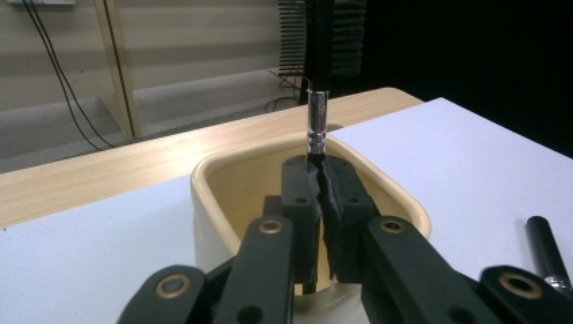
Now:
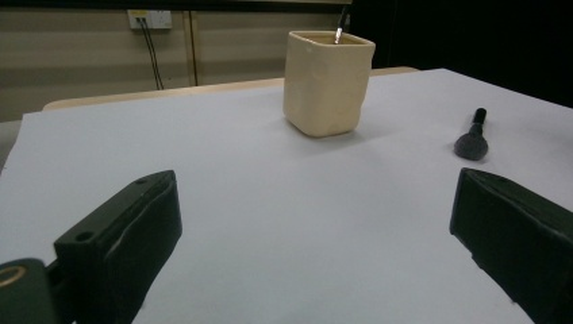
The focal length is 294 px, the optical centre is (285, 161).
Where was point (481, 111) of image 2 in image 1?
[542, 223]
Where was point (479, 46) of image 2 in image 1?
[460, 46]
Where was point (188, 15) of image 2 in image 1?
out of view
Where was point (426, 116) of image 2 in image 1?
[460, 236]
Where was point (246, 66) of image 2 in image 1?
[186, 54]
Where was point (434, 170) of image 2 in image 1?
out of view
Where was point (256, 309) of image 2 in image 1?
out of view
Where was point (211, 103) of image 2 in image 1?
[48, 254]
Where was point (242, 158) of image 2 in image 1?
out of view
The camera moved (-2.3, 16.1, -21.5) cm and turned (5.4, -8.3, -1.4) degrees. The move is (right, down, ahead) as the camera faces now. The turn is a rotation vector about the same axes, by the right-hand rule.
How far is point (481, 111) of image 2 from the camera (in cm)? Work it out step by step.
Match in image 1: (542, 223)
Lens distortion: small
With the camera's turn undone = (542, 223) rotated by (-5.4, 8.3, 1.4) degrees = (636, 273)
Disparity in y = 273 − 111 = 162 px
Pixels from centre = 273 − 161 = 112 px
Depth = (focal length × move down − pixels from centre × move ahead) / disparity = (294 × 16.1 − 112 × (-21.5)) / 162 = (4733.4 − (-2408)) / 162 = 7141.4 / 162 = 44.1 cm
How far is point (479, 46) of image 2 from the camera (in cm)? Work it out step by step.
Match in image 1: (460, 46)
Lens distortion: small
With the camera's turn undone = (460, 46) rotated by (-5.4, 8.3, 1.4) degrees = (519, 72)
Disparity in x = 519 − 479 = 40 px
Pixels from centre = 519 − 285 = 234 px
Depth = (focal length × move right − pixels from centre × move ahead) / disparity = (294 × (-2.3) − 234 × (-21.5)) / 40 = (-676.2 − (-5031)) / 40 = 4354.8 / 40 = 108.9 cm
